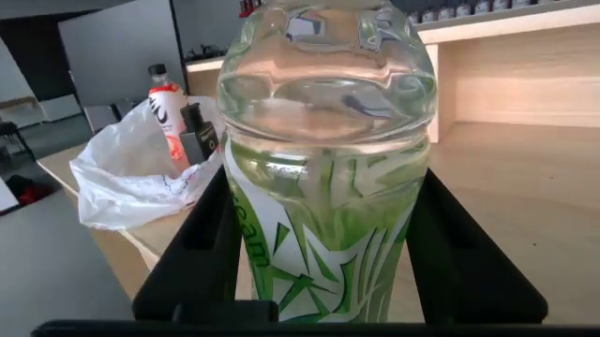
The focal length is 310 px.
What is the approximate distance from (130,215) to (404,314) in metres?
0.374

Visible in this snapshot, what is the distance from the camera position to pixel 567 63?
0.410 meters

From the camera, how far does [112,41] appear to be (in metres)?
1.033

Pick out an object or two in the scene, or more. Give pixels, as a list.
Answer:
- bottle (328, 139)

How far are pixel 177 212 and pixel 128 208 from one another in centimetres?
6.7

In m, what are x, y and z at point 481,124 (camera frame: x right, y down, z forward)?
(0.297, -0.075, 0.493)

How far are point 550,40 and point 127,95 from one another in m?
1.165

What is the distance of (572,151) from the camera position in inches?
14.76

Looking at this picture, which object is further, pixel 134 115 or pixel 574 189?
pixel 134 115

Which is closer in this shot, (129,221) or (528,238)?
(528,238)

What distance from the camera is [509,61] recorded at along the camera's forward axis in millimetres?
449

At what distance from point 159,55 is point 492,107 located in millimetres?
905

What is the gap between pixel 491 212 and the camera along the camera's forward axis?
1.034 feet

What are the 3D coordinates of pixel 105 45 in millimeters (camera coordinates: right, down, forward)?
(-674, -441, 1055)

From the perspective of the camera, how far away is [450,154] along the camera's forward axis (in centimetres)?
43.5

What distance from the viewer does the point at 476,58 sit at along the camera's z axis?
18.62 inches

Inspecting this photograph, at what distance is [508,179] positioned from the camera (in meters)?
0.356
